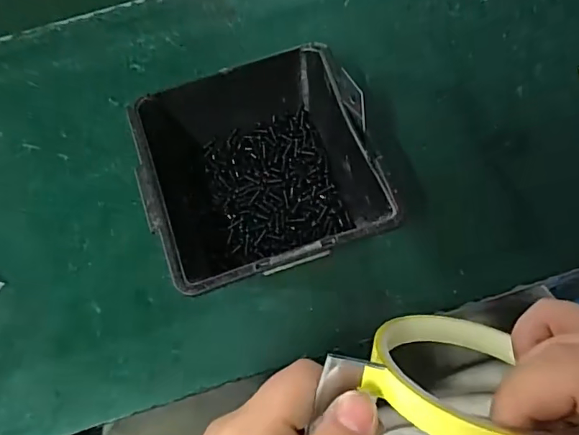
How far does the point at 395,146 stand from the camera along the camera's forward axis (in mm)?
324

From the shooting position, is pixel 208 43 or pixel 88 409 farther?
pixel 208 43

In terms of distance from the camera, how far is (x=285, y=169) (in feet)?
0.997

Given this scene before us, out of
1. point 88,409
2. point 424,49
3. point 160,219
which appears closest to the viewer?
point 160,219

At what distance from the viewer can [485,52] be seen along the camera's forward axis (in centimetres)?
34.6

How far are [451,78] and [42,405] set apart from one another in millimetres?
328

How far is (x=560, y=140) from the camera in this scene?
1.032 feet

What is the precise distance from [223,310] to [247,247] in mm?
40

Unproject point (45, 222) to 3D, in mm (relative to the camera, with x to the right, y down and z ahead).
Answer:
(-157, 3, 306)

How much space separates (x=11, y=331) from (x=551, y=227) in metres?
0.323

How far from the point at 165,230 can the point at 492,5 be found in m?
0.290

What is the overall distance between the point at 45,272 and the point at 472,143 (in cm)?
28.1

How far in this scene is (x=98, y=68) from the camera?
34.1 cm

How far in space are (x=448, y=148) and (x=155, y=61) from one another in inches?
8.38

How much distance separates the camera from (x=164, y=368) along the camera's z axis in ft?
0.908

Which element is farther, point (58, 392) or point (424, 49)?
point (424, 49)

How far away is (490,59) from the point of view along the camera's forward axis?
34.4cm

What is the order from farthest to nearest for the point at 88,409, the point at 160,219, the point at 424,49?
the point at 424,49
the point at 88,409
the point at 160,219

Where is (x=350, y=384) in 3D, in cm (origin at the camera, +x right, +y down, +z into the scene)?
(2.5, 6.8, 20.0)

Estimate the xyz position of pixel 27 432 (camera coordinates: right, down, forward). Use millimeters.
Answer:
(-145, 119, 263)

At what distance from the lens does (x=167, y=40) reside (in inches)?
13.96

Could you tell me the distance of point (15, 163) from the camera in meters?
0.319

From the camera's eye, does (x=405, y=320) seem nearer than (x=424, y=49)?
Yes
